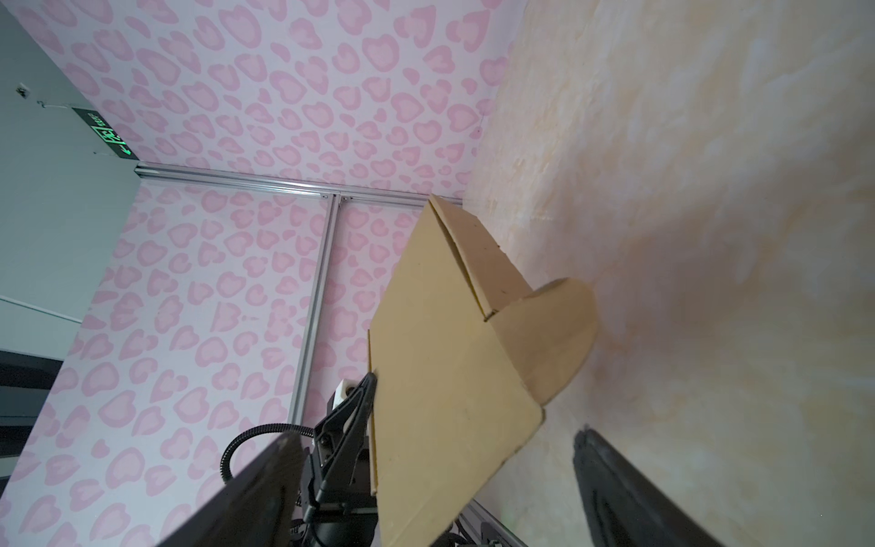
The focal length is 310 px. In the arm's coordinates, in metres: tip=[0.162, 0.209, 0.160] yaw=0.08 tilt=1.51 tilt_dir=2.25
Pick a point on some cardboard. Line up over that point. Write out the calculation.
Cardboard: at (478, 346)
Spot straight below the gripper: (874, 455)
Offset right in the image ≈ -0.031 m
Offset up in the image ≈ 0.041 m
Image right, in the arm's axes = (cos(yaw), sin(yaw)) = (cos(0.08), sin(0.08)) = (0.997, 0.080)
Image up, in the arm's axes = (-sin(yaw), cos(yaw)) = (-0.080, 0.997)
Move = offset right · image right + offset up · image up = -0.031 · (0.997, 0.080) + 0.041 · (-0.080, 0.997) = (-0.034, 0.038) m
New position = tip + move = (0.162, 0.209) + (-0.034, 0.038) = (0.128, 0.247) m
Distance to move = √((-0.034)² + 0.038²) = 0.051 m
Already lined up (within 0.02 m)? 0.051 ≥ 0.02, so no
